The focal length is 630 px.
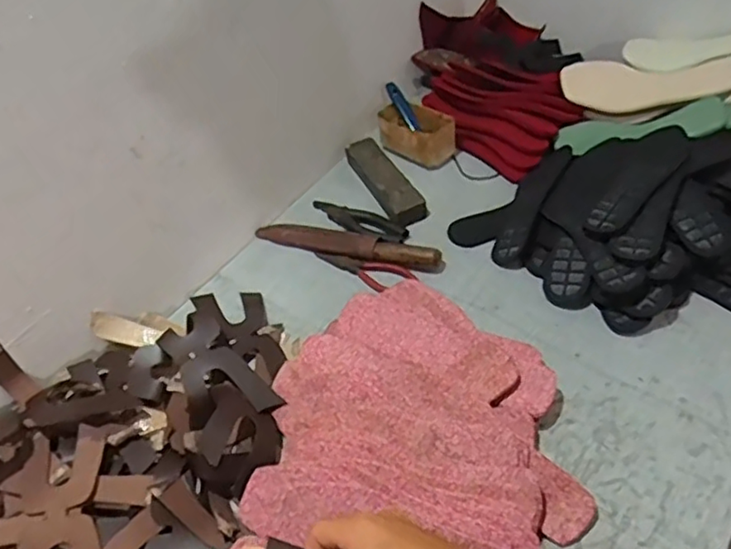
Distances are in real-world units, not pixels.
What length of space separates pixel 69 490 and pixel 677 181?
78.6 cm

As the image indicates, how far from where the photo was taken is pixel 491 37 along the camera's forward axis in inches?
43.45

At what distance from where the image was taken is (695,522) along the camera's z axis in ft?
1.957

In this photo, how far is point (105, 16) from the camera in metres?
0.629

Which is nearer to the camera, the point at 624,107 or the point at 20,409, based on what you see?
the point at 20,409

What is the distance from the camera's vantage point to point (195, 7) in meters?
0.714

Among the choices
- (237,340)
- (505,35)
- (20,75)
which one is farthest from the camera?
(505,35)

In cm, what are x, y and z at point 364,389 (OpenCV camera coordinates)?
(-0.1, 12.2, 67.4)

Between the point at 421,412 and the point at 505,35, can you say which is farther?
the point at 505,35

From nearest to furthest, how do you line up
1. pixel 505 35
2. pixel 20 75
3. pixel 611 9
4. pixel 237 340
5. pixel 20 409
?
pixel 20 75
pixel 20 409
pixel 237 340
pixel 611 9
pixel 505 35

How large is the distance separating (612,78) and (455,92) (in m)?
0.243

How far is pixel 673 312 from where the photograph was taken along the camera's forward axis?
760mm

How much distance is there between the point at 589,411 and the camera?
2.268ft

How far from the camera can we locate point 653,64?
1.052 metres

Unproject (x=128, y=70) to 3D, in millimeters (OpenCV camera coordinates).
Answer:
(-253, -218, 674)

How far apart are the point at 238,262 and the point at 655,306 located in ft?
1.821

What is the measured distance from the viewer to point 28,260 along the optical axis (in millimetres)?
666

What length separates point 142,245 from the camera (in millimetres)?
770

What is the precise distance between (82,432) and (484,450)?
41.8 cm

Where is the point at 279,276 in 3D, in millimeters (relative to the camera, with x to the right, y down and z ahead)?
(-121, 3, 887)

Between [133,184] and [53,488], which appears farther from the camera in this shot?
[133,184]

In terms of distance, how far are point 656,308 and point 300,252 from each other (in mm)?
470

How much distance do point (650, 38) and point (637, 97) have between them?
102mm
